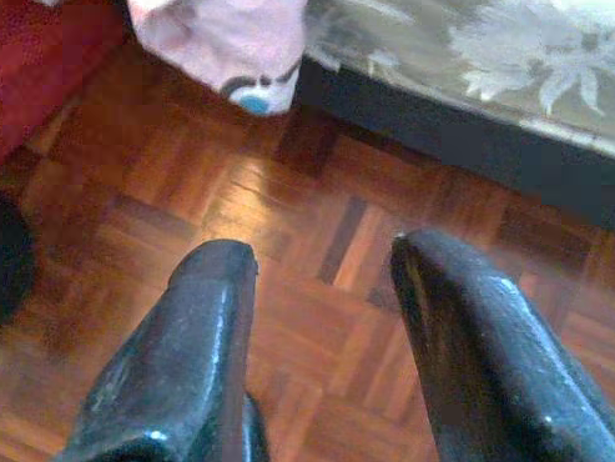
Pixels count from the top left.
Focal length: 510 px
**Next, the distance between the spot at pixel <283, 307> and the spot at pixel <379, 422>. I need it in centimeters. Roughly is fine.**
approximately 20 cm

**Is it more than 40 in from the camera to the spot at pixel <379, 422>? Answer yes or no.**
no

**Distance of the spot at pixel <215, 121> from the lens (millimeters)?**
approximately 732 mm

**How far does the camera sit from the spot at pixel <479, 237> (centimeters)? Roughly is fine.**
approximately 71 cm

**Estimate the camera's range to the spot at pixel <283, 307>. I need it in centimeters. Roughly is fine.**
approximately 69 cm

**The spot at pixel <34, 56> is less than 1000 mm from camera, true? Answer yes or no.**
yes

